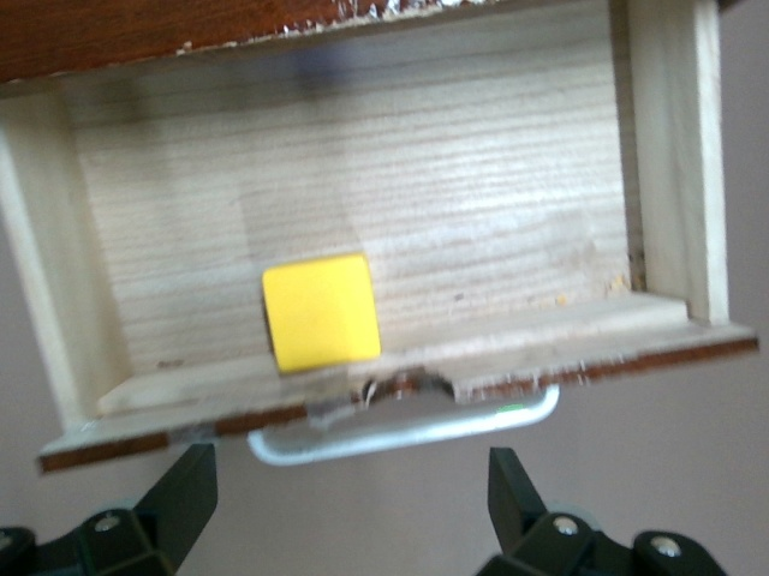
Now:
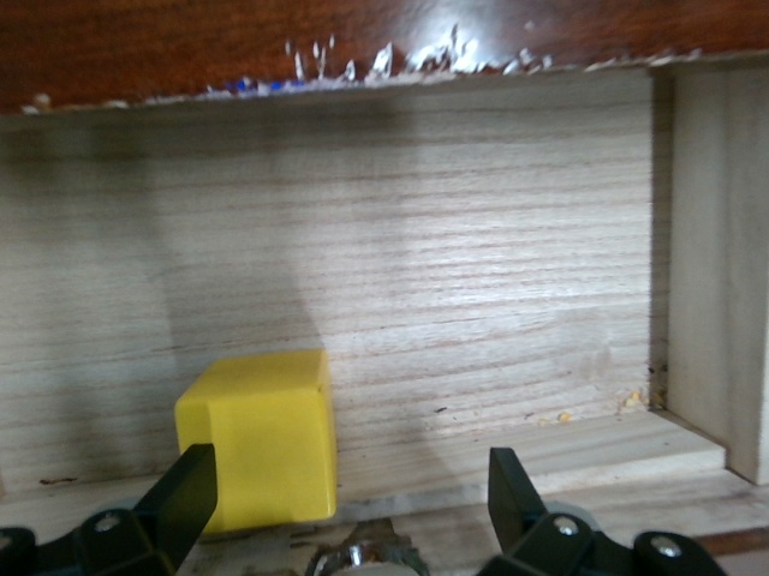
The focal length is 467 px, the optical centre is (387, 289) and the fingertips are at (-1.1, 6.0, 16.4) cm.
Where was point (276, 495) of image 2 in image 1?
[337, 337]
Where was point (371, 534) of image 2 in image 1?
[409, 370]
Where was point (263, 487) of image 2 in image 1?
[327, 332]
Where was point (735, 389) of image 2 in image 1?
[689, 252]
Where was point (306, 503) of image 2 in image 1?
[359, 343]
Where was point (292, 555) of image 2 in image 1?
[351, 382]
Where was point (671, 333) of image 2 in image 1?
[643, 223]
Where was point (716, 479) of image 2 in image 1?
[680, 327]
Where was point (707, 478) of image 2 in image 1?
[671, 325]
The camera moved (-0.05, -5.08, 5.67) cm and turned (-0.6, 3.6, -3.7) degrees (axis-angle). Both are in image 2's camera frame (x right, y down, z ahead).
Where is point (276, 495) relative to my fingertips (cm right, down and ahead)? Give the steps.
Same point in image 1: (337, 337)
Lens distortion: small
Corrected for the turn = (337, 337) rotated by (0.6, -3.6, 3.7) degrees = (304, 328)
Parallax in y = 328 − 495 = -167 px
Pixels from centre = 328 − 289 = 39 px
Depth = (focal length × move down − pixels from centre × move ahead) ÷ parallax = (467 × (-5.08) − 39 × 5.67) ÷ (-167) = (-2372.36 − 221.13) ÷ (-167) = -2593.49 ÷ (-167) = 15.5 cm
Right of the camera = (x − centre x) × depth ÷ focal length = (276 − 387) × 15.5 ÷ 467 = -3.7 cm
Down from the camera = (y − centre y) × depth ÷ focal length = (495 − 289) × 15.5 ÷ 467 = 6.8 cm
Offset = (right, down, depth) − fingertips = (-3.7, 6.8, 15.5) − (-1.1, 6.0, 16.4) = (-2.6, 0.8, -0.9) cm
Between the fingers? maybe
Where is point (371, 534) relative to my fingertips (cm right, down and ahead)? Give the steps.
Same point in image 1: (409, 370)
Lens distortion: small
Corrected for the turn = (409, 370) rotated by (0.6, -3.6, 3.7) degrees = (375, 365)
Parallax in y = 365 − 534 = -169 px
Pixels from centre = 365 − 289 = 76 px
Depth = (focal length × move down − pixels from centre × move ahead) ÷ parallax = (467 × (-5.08) − 76 × 5.67) ÷ (-169) = (-2372.36 − 430.92) ÷ (-169) = -2803.28 ÷ (-169) = 16.6 cm
Right of the camera = (x − centre x) × depth ÷ focal length = (371 − 387) × 16.6 ÷ 467 = -0.6 cm
Down from the camera = (y − centre y) × depth ÷ focal length = (534 − 289) × 16.6 ÷ 467 = 8.7 cm
Offset = (right, down, depth) − fingertips = (-0.6, 8.7, 16.6) − (-1.1, 6.0, 16.4) = (0.5, 2.7, 0.2) cm
Between the fingers? no
